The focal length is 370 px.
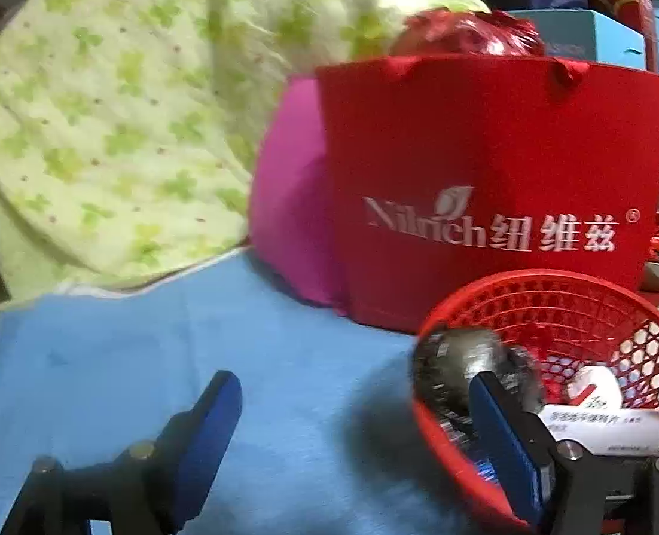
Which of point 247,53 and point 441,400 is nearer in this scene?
point 441,400

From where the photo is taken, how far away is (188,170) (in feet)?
3.135

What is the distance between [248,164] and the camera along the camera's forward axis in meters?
0.978

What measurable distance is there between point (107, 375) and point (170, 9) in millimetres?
993

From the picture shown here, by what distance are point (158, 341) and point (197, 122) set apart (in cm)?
68.1

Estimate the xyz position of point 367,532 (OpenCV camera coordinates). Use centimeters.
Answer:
(2.9, 22.8, 25.1)

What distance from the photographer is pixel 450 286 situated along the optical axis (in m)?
0.374

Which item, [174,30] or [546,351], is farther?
[174,30]

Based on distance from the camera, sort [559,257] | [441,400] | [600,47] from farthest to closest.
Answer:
[600,47] → [559,257] → [441,400]

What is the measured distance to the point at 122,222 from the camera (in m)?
0.870

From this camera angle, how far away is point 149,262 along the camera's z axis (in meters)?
0.852

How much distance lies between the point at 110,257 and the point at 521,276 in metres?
0.921

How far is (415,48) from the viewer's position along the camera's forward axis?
17.92 inches

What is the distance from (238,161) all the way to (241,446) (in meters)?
0.819

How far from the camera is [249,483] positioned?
311 millimetres

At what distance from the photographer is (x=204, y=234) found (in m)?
0.911

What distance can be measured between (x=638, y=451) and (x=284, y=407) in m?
0.359

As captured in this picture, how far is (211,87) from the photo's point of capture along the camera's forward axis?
0.927 metres

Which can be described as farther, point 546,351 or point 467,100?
point 546,351

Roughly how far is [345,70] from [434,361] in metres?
0.269

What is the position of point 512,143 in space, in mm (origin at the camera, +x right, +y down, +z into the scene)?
(147, -102, 255)

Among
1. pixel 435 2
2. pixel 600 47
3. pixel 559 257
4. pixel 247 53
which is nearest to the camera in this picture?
pixel 559 257

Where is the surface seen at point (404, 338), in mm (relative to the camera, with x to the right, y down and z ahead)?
(98, 94, 465)
